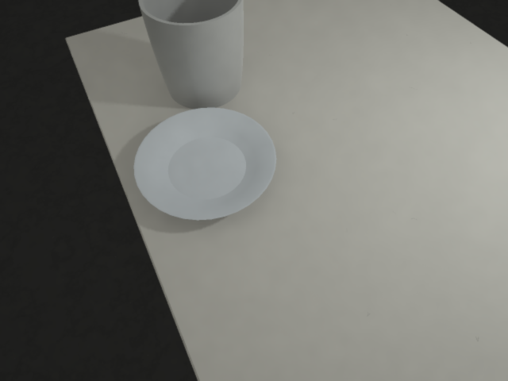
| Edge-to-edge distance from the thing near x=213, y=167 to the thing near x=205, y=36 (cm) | 2 |
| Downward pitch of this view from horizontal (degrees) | 57 |
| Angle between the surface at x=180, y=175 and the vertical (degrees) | 90 |
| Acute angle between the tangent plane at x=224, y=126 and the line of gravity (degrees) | 62 |
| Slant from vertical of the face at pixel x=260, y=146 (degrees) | 61 |
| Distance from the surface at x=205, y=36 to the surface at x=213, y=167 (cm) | 17 |
